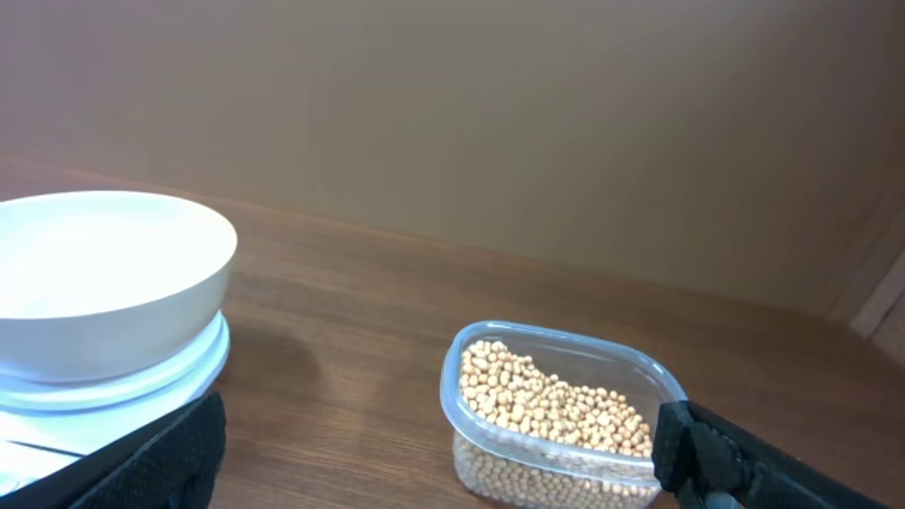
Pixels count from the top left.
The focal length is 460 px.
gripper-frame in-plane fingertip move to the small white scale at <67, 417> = left by 22.0 cm; down by 12.3 cm
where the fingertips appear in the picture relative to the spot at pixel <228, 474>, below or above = above
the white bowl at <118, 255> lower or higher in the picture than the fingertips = higher
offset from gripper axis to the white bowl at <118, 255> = left by 26.1 cm; down by 7.8 cm
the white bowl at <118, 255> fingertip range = 37.0 cm
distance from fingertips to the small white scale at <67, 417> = 28.2 cm
